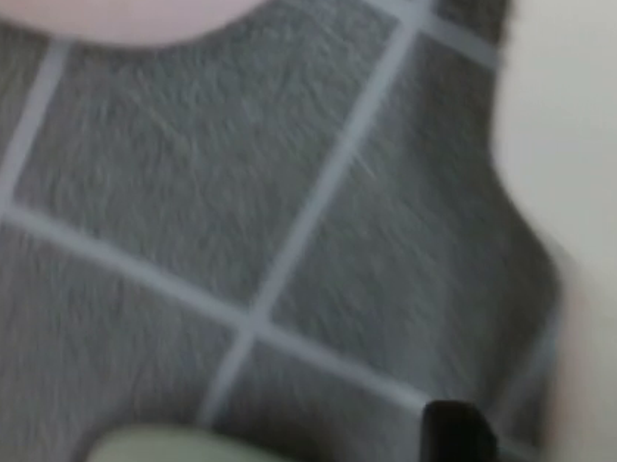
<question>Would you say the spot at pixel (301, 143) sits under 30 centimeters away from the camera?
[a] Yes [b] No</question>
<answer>[a] Yes</answer>
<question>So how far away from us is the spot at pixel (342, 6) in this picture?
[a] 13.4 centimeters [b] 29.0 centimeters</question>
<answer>[a] 13.4 centimeters</answer>
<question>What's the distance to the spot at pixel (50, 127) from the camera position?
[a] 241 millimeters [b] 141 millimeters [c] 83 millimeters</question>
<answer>[b] 141 millimeters</answer>
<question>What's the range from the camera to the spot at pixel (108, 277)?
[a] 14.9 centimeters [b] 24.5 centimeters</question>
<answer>[a] 14.9 centimeters</answer>
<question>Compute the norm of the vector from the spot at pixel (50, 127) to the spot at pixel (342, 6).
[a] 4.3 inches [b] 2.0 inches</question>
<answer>[b] 2.0 inches</answer>
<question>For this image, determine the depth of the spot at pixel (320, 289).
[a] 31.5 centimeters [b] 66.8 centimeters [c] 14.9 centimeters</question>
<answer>[c] 14.9 centimeters</answer>
